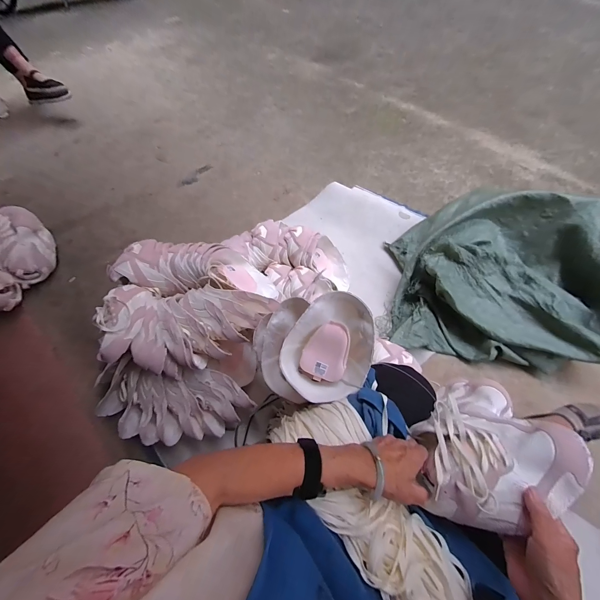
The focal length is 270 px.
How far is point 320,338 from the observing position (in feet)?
1.691

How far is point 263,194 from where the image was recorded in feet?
4.158

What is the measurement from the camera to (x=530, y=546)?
0.997 feet

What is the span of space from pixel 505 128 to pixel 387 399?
76.65 inches

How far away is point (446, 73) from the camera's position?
194.7 centimetres

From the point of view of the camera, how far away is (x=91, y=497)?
214 mm

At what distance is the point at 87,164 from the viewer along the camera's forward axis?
135.2 centimetres

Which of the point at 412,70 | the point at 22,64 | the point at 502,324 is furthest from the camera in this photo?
the point at 412,70

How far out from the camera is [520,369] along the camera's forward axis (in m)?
0.888

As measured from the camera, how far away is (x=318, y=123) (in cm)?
158.0

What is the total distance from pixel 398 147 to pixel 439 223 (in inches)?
29.61

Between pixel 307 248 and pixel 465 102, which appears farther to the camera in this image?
pixel 465 102

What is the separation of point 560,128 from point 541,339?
158.4cm

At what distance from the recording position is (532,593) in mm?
290

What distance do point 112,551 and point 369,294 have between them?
912mm

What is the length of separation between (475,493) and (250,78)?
2.390 m

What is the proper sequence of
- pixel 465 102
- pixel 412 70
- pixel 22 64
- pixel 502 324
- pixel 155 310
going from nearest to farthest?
pixel 155 310 → pixel 502 324 → pixel 22 64 → pixel 465 102 → pixel 412 70

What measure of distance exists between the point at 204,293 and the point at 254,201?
722 mm

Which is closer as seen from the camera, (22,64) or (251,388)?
(251,388)

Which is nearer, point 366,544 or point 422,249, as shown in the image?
point 366,544

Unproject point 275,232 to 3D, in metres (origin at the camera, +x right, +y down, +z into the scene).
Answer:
(-0.083, -0.226, 0.902)

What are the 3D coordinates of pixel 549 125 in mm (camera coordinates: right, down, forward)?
(1482, -1036, 1591)

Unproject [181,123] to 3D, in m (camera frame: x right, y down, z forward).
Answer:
(-0.696, -1.043, 1.580)
